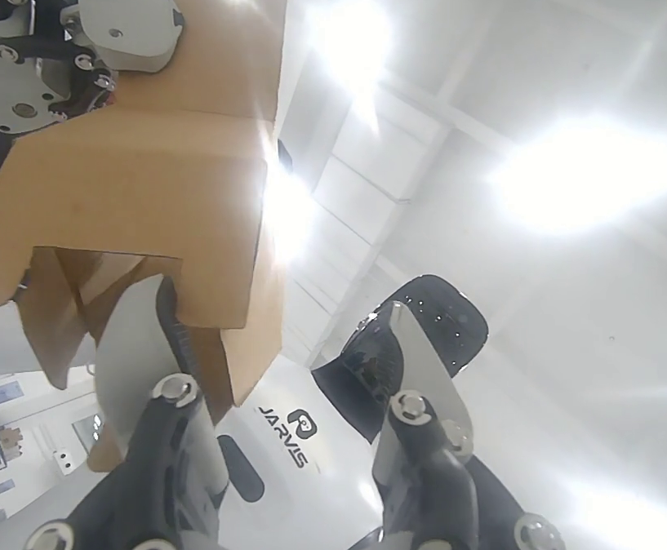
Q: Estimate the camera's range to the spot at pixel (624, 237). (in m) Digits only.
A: 3.625
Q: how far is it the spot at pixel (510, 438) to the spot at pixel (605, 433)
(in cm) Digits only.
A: 90.1
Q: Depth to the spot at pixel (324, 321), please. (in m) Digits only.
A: 5.968
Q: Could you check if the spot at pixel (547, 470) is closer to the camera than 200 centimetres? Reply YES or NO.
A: NO.
